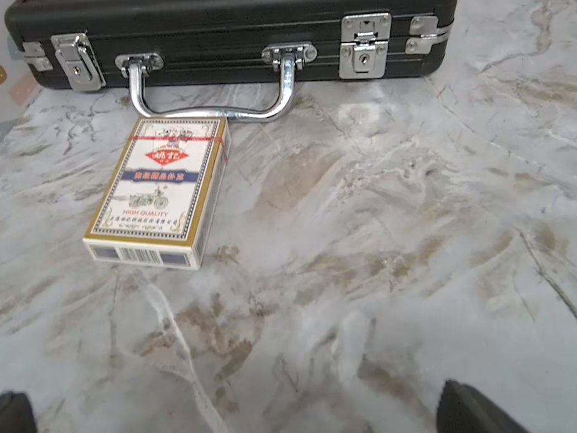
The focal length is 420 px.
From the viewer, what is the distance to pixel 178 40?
0.863ft

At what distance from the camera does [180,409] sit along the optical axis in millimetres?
176

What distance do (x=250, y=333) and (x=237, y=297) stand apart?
0.056ft

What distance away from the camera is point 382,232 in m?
0.218

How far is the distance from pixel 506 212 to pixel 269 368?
135 mm

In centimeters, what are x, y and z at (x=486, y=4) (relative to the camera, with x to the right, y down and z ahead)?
(14.9, -15.2, 32.9)

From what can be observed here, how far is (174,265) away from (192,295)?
17 mm

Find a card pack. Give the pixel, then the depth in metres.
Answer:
(156, 193), 0.217 metres

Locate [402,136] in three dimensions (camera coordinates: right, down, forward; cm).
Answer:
(6.5, -4.5, 25.5)

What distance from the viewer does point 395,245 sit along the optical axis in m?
0.214

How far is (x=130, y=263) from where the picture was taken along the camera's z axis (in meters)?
0.215

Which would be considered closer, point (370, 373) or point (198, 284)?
point (370, 373)

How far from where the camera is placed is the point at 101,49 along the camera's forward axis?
269mm

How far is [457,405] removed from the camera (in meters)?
0.096

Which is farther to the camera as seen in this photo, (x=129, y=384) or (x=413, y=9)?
(x=413, y=9)

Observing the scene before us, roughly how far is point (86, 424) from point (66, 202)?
0.123 meters

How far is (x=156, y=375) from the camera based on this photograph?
184 millimetres

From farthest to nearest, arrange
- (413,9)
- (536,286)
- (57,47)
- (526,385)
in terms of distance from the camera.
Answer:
1. (57,47)
2. (413,9)
3. (536,286)
4. (526,385)
